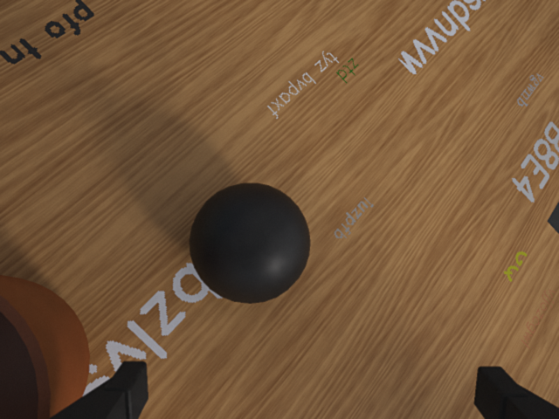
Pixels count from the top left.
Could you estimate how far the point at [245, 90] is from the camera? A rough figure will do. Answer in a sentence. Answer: The estimated depth of the point at [245, 90] from the camera is 25 centimeters.
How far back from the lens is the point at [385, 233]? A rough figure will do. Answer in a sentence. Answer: The scene depth at the point at [385, 233] is 26 centimeters.
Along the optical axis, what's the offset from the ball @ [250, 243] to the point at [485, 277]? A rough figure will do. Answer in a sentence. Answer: The front-to-back separation from the ball @ [250, 243] back to the point at [485, 277] is 11 centimeters.
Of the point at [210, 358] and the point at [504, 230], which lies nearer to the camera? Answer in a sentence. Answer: Between the point at [210, 358] and the point at [504, 230], the one that comes first in depth is the point at [210, 358].
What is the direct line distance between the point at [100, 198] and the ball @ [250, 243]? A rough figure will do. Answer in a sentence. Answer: The distance of the point at [100, 198] from the ball @ [250, 243] is about 9 centimeters.
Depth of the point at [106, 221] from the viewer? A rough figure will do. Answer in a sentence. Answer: The z-distance from the camera to the point at [106, 221] is 21 centimeters.
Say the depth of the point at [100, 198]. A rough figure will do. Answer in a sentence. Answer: The camera sees the point at [100, 198] at a depth of 21 centimeters.
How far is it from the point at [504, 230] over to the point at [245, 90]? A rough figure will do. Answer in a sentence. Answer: The real-world distance between the point at [504, 230] and the point at [245, 90] is approximately 21 centimeters.
